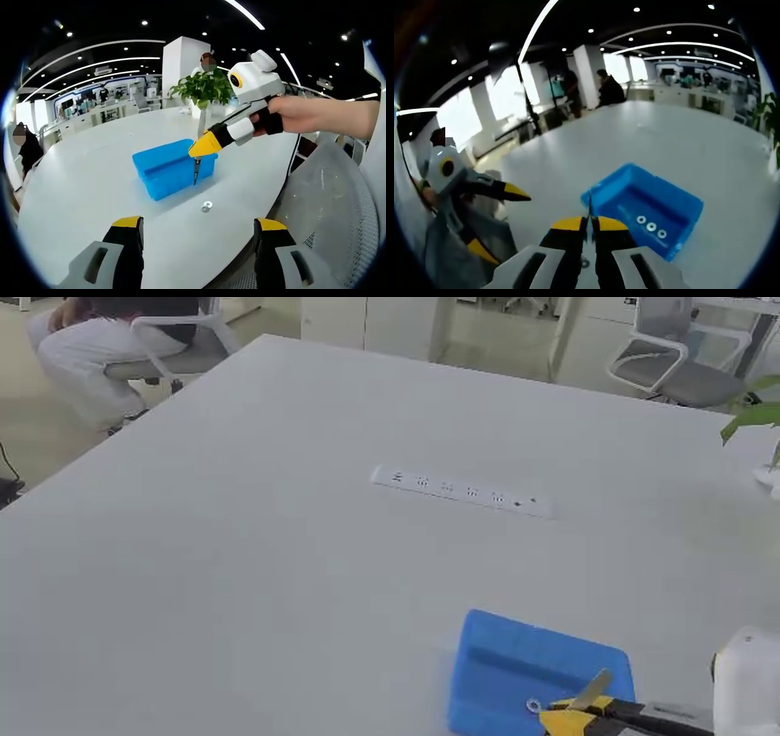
* **camera range to the blue container @ (677, 205):** 164 mm
* **more distant of the surface at (574, 157) / the surface at (564, 206):** the surface at (574, 157)
* **the surface at (478, 154)/the surface at (659, 231) farther from lens:** the surface at (478, 154)
* **the blue container @ (677, 205) to the surface at (543, 112) straight line:** 2123 mm
